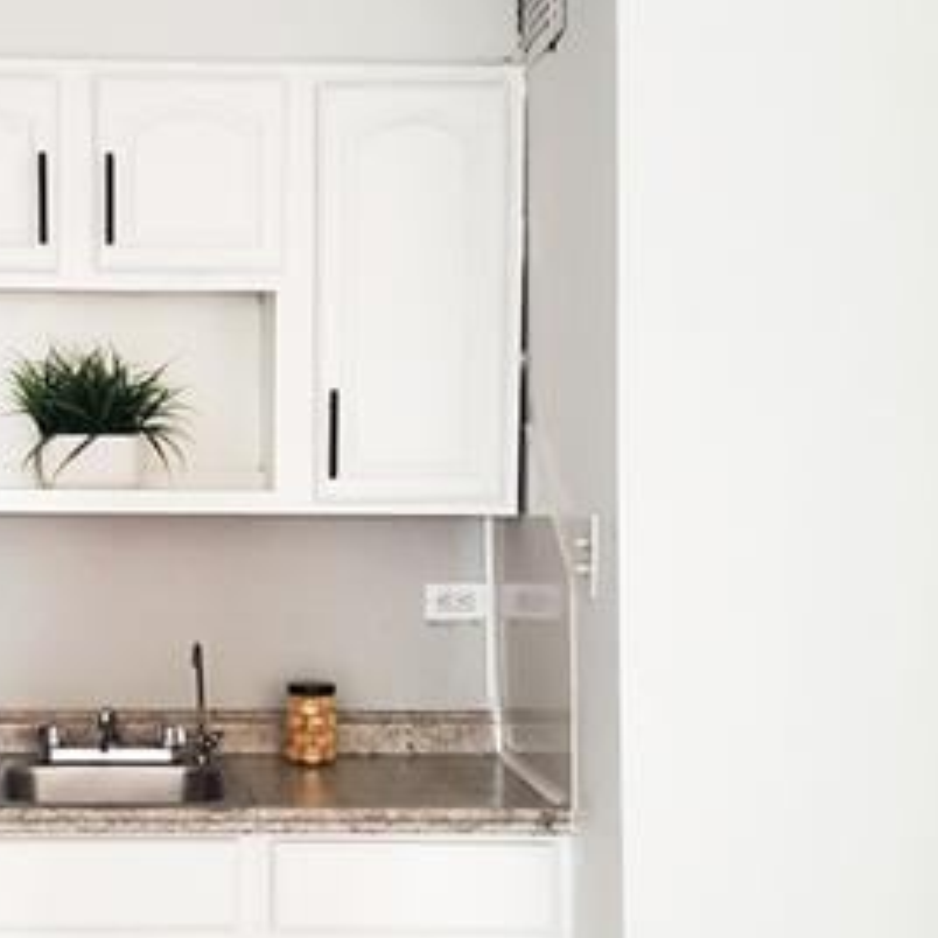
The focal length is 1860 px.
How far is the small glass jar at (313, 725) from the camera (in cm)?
367.8
